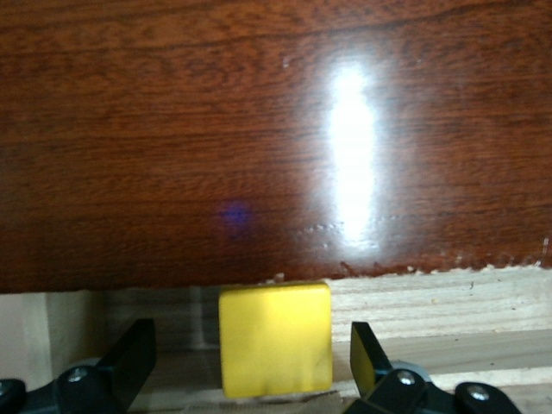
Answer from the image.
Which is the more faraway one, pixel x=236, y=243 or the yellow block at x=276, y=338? The yellow block at x=276, y=338
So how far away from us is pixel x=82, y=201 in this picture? Approximately 0.101 meters
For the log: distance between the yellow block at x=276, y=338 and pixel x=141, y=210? Approximately 0.086 meters
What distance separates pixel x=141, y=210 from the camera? Approximately 0.102 meters
